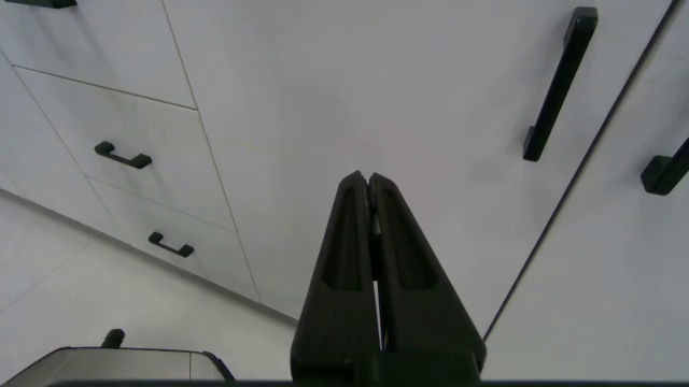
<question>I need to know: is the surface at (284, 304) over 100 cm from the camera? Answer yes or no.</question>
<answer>No.</answer>
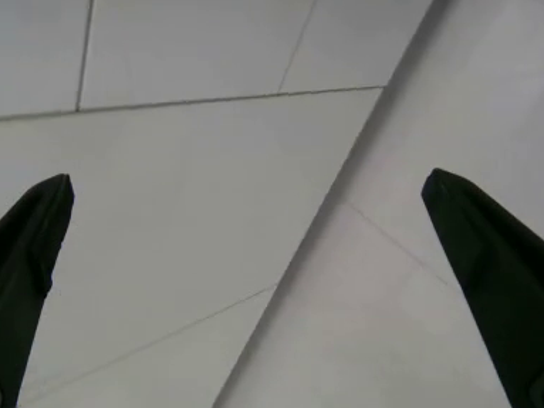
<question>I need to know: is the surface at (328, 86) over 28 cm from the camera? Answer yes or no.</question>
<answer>Yes.</answer>
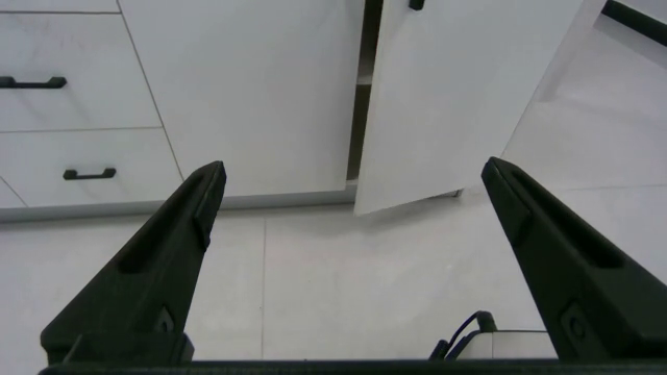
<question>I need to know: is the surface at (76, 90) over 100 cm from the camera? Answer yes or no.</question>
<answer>No.</answer>
